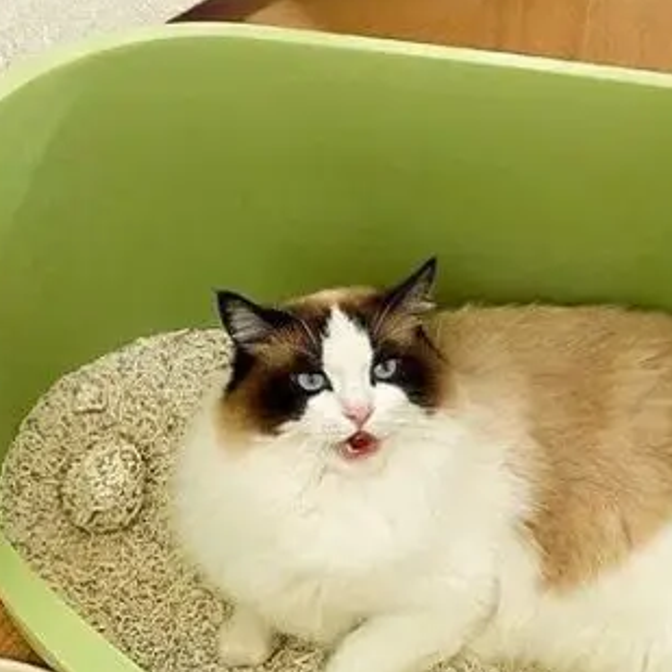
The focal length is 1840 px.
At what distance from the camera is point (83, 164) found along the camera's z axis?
1530 mm

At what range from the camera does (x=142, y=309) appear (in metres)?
1.68

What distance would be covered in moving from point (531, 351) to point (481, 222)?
17 cm

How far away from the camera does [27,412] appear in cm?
165

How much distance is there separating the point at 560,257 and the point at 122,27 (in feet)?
1.54

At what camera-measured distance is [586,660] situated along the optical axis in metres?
1.42

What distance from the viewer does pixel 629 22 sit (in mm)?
1934

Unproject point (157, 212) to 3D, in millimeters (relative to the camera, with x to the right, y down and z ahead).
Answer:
(-153, -107, 1607)

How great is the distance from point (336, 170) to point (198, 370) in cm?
24

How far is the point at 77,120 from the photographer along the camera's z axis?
1.49 meters

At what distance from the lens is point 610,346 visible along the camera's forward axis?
57.7 inches

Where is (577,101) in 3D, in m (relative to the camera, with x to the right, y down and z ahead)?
(0.19, -0.19, 1.46)

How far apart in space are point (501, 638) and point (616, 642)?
9 centimetres

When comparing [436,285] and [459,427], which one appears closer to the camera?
[459,427]

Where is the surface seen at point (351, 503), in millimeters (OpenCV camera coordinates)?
(11, 122, 1341)

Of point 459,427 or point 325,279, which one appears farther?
point 325,279

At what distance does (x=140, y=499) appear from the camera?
160 cm

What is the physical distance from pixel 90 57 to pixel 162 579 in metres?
0.44

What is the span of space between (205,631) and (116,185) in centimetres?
38

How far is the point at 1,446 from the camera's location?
1611 millimetres

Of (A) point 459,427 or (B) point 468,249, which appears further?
(B) point 468,249
